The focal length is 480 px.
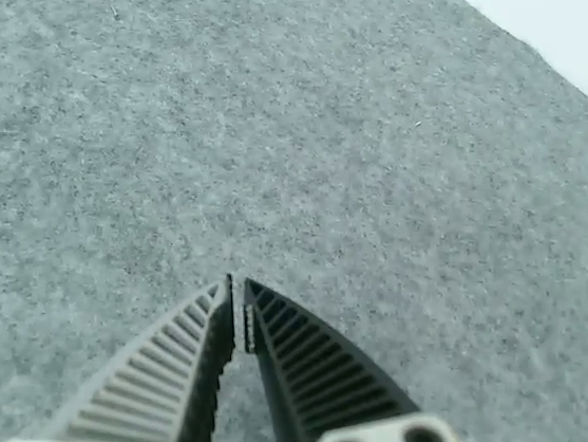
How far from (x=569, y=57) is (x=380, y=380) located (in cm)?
28.0

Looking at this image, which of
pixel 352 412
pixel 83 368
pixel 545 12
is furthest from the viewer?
pixel 545 12

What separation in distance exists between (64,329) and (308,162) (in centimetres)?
12.3

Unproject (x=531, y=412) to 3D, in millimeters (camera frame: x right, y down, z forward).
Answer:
(103, 83, 212)

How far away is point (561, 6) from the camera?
299 mm

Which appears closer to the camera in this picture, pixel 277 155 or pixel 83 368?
pixel 83 368

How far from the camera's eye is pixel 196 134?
0.21 m

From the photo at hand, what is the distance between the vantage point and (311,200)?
215mm

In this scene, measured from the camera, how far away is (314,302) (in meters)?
0.20

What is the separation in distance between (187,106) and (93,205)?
0.07 meters

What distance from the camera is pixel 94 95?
19.9 centimetres

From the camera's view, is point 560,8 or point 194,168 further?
point 560,8

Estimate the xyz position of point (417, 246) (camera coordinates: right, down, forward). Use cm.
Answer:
(5.7, 1.2, 22.4)

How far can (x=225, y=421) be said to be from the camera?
0.502 feet

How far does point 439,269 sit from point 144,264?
5.21 inches

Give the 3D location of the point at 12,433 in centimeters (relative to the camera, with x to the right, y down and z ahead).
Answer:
(-8.4, 6.3, 14.2)

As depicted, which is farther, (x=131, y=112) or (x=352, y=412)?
(x=131, y=112)

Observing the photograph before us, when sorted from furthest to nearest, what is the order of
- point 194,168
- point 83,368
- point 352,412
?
1. point 194,168
2. point 83,368
3. point 352,412

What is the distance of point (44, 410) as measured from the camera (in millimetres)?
138

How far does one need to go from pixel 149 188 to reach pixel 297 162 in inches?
2.63

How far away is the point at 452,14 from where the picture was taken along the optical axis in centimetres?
27.8

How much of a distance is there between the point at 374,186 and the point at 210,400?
0.15m

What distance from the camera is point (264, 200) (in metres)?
0.21
